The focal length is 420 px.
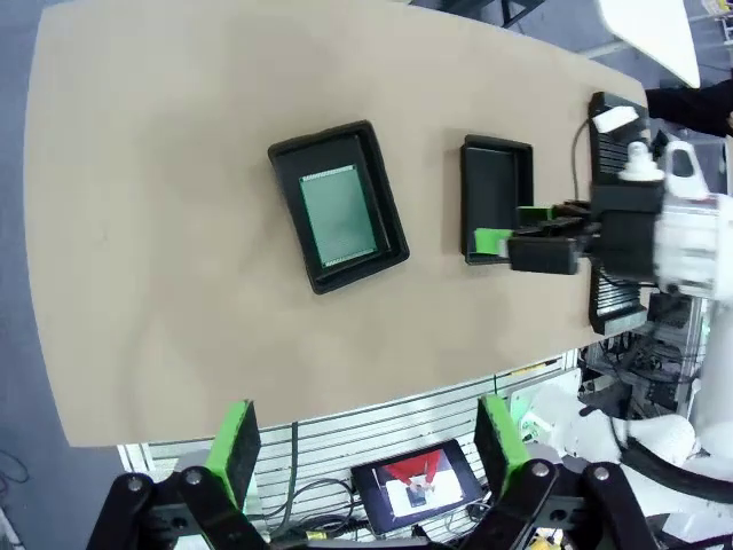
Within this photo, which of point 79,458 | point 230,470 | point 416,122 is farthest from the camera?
point 79,458

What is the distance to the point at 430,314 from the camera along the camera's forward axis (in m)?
0.61

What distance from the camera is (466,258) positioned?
576 millimetres

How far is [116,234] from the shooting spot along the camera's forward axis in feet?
1.40

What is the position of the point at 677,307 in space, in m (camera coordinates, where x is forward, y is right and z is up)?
(1.640, 1.548, -0.140)

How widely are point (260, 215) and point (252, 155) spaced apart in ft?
0.25

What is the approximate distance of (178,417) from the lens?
1.597 feet

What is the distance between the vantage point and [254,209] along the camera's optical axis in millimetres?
489

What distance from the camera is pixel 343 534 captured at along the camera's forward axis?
75.2 cm

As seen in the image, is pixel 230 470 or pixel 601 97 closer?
pixel 230 470

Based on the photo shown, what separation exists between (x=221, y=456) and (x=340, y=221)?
0.44m

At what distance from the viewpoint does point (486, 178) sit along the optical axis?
61.0 centimetres

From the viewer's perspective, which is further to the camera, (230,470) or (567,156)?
(567,156)

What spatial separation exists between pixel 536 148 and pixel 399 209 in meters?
0.29

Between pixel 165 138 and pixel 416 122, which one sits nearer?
pixel 165 138

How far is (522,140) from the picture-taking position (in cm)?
63.0

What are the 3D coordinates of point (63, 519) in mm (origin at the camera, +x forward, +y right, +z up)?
(1170, -1273, -1008)

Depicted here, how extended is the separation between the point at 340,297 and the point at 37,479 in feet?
5.25

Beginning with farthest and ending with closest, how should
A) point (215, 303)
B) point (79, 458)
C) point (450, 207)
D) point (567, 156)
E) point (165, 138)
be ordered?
point (79, 458) > point (567, 156) > point (450, 207) > point (215, 303) > point (165, 138)

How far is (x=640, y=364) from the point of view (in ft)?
6.62

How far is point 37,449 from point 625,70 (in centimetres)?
365.6

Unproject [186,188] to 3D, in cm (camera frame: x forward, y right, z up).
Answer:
(45.3, -21.5, 10.9)

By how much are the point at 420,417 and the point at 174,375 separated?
506 millimetres
